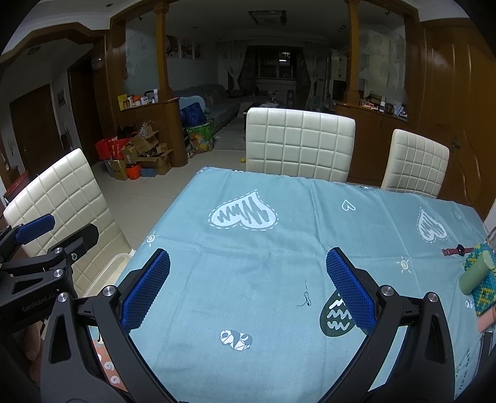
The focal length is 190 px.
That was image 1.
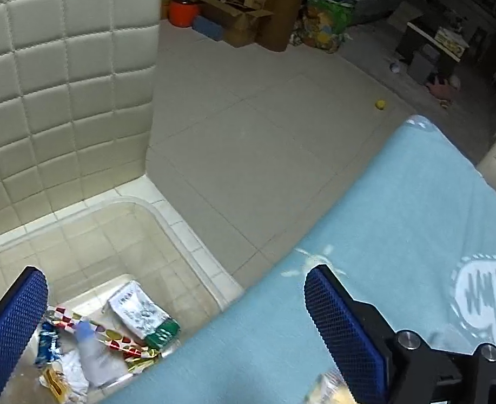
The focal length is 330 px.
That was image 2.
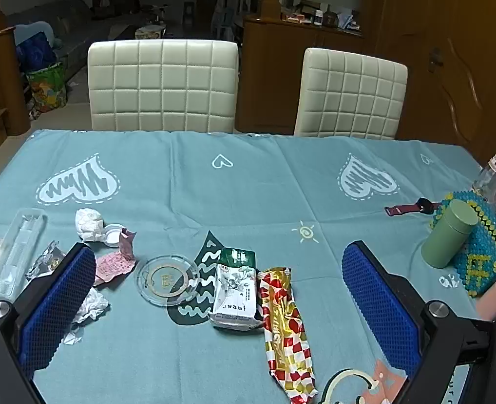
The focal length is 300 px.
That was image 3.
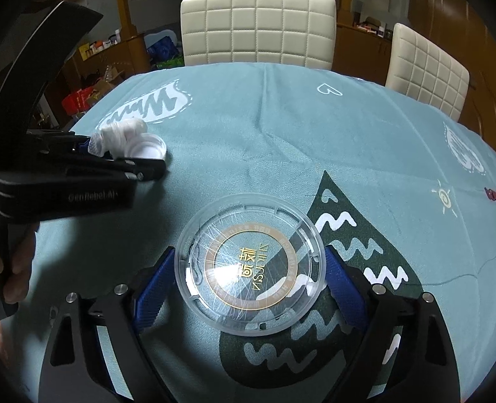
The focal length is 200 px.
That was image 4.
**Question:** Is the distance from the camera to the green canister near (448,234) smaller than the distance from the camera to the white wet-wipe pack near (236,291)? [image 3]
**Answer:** Nope

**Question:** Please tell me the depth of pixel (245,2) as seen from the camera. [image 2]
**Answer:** 1.788 meters

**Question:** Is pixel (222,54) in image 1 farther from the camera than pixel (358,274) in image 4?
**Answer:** Yep

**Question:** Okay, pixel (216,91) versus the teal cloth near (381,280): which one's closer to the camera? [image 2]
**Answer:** The teal cloth near (381,280)

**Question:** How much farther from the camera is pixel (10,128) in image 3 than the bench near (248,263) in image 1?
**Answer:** 1.449 meters

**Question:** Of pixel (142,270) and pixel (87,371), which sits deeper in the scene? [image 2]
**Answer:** Pixel (142,270)

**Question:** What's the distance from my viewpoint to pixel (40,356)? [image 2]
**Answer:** 0.353 meters

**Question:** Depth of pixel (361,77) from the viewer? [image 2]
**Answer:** 2.236 meters

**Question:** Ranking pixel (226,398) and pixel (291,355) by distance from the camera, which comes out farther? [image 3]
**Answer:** Pixel (291,355)

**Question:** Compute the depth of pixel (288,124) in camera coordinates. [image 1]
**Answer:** 0.624 meters

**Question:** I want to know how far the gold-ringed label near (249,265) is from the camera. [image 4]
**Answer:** 0.116 meters

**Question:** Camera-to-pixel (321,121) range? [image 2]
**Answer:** 1.728 meters

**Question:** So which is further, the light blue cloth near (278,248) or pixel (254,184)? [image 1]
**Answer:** Pixel (254,184)

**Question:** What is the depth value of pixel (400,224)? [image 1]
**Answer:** 0.418 meters

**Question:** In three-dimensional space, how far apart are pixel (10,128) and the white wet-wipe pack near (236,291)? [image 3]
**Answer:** 2.478 meters

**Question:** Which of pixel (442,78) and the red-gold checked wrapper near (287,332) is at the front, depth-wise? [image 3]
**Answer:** The red-gold checked wrapper near (287,332)

